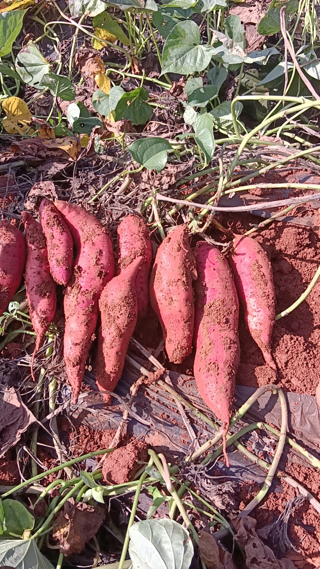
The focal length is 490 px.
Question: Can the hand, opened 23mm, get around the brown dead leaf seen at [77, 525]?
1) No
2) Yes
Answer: 1

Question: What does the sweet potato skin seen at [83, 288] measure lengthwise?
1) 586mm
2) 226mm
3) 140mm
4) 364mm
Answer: 2

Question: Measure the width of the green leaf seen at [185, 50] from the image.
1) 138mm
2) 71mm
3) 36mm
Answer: 2

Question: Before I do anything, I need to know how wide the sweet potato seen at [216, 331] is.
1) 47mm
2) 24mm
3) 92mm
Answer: 1

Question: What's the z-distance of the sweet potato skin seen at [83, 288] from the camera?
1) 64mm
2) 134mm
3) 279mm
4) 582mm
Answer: 4

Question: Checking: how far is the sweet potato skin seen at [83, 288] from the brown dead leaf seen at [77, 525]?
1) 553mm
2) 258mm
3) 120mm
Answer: 2

